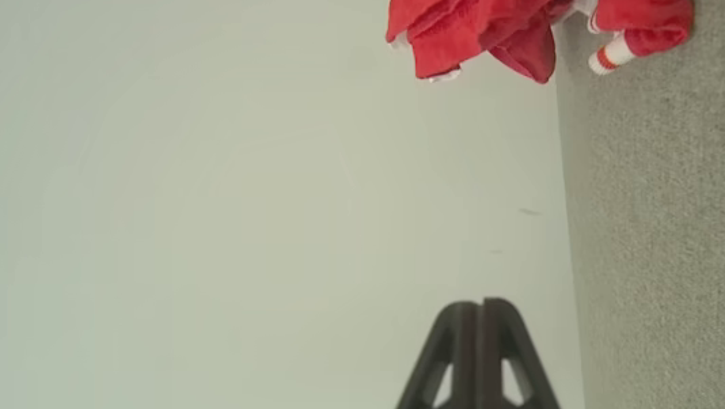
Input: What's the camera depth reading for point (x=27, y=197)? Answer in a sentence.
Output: The depth is 58.5 cm.
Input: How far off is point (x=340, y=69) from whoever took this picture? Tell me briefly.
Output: About 54.6 cm from the camera.
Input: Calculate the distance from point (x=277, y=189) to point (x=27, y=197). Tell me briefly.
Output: Estimated: 19.1 cm.
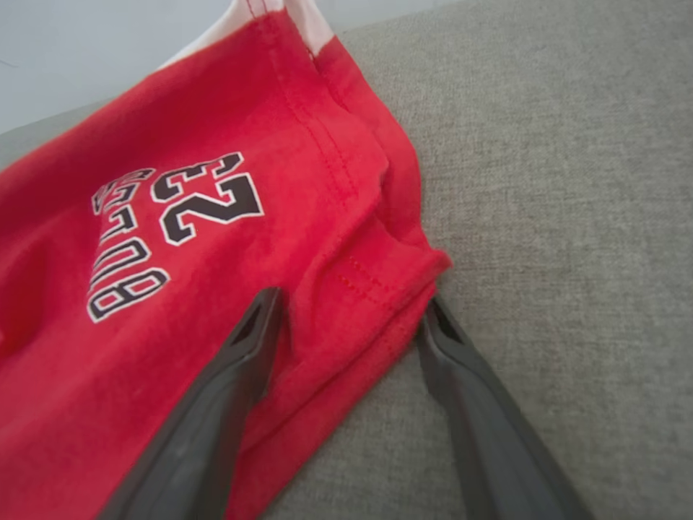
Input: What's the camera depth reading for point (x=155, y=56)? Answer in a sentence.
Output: The depth is 40.4 cm.
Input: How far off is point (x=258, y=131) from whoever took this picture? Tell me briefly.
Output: About 16.8 cm from the camera.
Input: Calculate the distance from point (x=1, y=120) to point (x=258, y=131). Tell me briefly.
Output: Estimated: 59.5 cm.
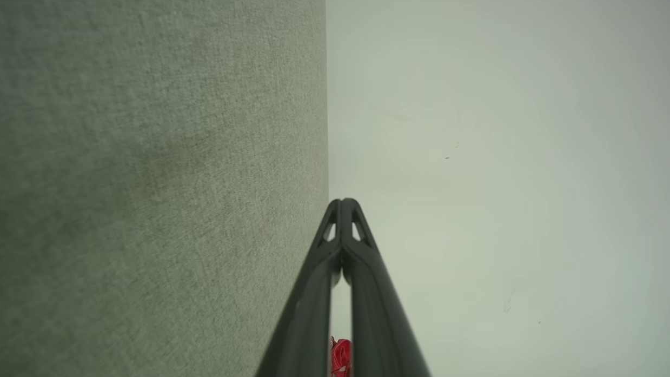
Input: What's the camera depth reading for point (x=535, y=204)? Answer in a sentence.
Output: The depth is 42.9 cm.
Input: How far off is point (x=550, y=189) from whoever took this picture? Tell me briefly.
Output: About 41.9 cm from the camera.
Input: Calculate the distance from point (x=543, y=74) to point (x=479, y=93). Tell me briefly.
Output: Estimated: 11.0 cm.
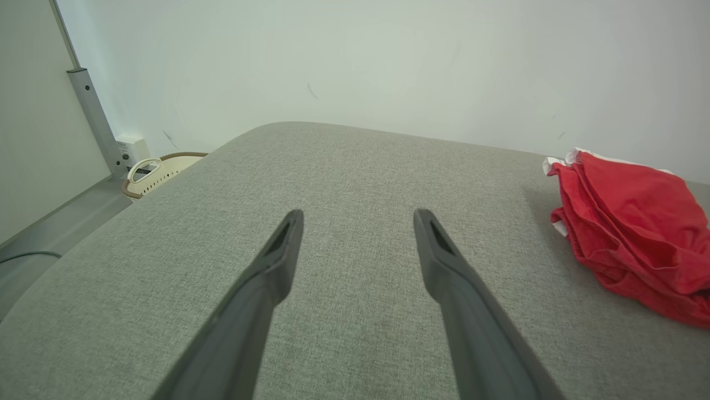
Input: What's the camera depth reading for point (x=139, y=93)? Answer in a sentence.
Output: The depth is 72.6 cm.
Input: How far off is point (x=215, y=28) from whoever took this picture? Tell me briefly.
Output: About 61.9 cm from the camera.
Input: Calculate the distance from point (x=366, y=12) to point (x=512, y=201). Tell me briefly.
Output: Estimated: 47.9 cm.
